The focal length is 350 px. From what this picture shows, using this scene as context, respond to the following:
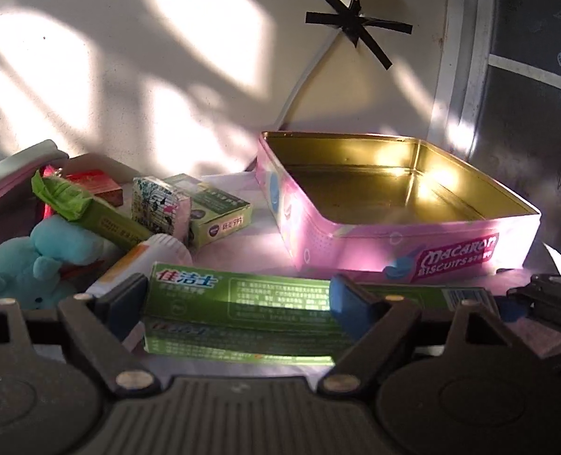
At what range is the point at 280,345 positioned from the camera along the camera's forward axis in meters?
0.135

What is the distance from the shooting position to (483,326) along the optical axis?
86 millimetres

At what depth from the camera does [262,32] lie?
0.451 m

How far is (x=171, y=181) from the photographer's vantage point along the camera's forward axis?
0.420 metres

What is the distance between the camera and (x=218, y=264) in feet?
1.071

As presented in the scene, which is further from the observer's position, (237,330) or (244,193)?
(244,193)

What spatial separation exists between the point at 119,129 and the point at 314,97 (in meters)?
0.309

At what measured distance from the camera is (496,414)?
0.050 meters

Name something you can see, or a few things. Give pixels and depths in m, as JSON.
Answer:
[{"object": "pink macaron tin", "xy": [411, 244], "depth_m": 0.293}, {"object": "long green toothpaste box", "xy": [247, 309], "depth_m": 0.134}, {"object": "teal plush", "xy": [31, 267], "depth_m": 0.201}]

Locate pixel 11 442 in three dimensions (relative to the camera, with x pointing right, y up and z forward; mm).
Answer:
(-41, -36, 35)

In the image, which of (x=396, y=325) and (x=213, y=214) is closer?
(x=396, y=325)

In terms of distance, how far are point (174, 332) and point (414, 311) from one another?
0.088 m

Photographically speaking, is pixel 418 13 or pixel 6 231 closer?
pixel 6 231

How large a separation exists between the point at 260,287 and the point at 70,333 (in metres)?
0.082

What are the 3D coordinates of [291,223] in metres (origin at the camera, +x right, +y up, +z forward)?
(0.011, 0.004, 0.347)

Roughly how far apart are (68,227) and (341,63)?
0.487 meters

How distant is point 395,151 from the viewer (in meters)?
0.593

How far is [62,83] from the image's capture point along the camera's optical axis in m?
0.365
